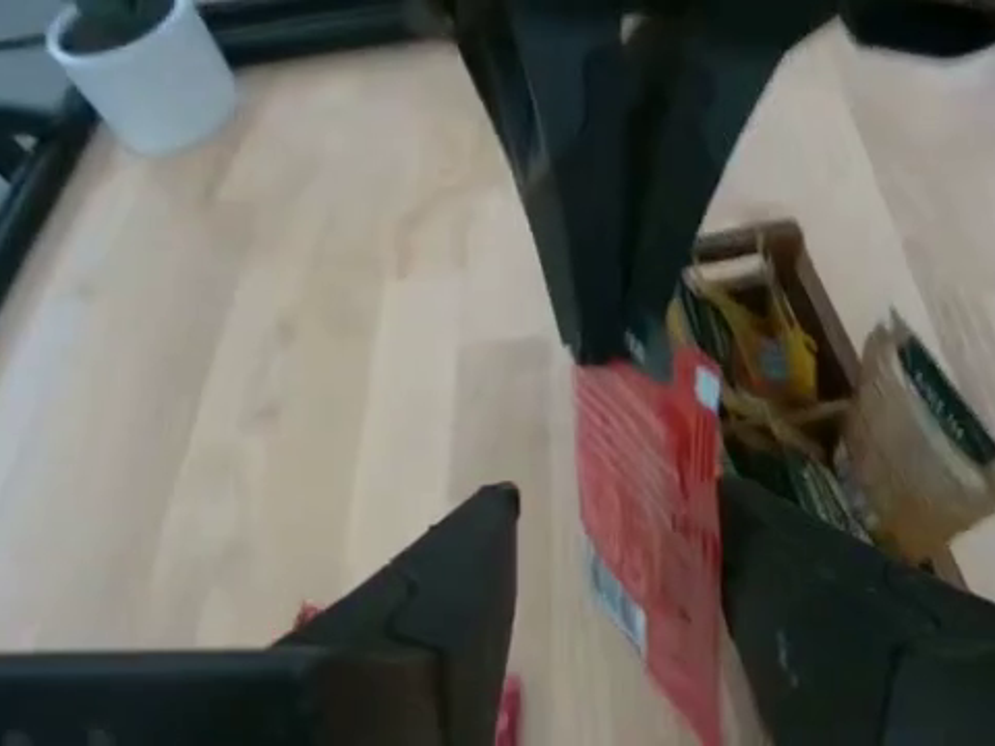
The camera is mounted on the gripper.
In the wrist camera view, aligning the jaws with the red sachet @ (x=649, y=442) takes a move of 0.7 centimeters to the right and 0.9 centimeters up.
